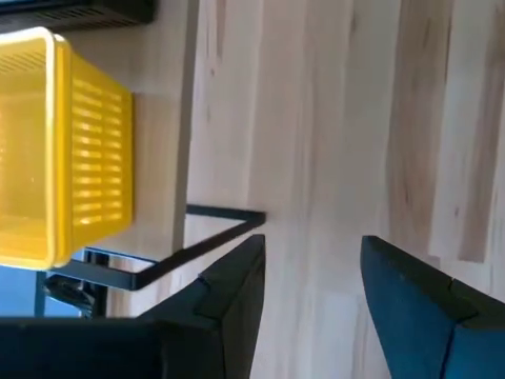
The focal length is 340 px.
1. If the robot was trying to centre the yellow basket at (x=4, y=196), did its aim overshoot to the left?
no
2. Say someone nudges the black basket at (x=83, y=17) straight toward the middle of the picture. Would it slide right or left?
right
